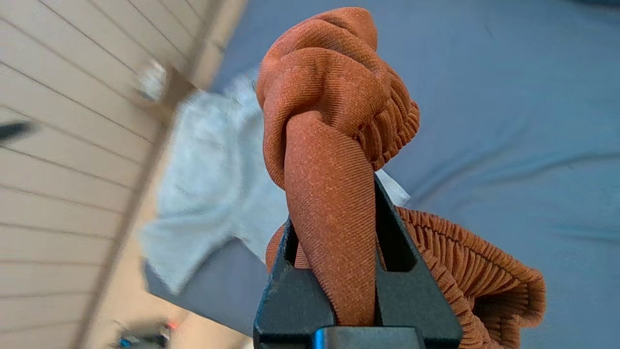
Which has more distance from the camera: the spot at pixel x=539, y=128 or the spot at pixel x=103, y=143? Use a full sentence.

Between the spot at pixel x=103, y=143 and the spot at pixel x=539, y=128, the object deeper in the scene is the spot at pixel x=103, y=143.

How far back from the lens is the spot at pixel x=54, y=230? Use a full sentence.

The spot at pixel x=54, y=230 sits 111.0 cm from the camera.

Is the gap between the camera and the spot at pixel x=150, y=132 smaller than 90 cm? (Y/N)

N.

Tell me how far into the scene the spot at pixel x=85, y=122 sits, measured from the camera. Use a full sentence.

The distance from the camera to the spot at pixel x=85, y=122 is 111.2 cm.

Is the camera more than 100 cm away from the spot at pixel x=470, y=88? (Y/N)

N.

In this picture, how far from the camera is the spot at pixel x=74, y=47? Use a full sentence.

Relative to the camera, the spot at pixel x=74, y=47 sits at a depth of 103.5 cm.

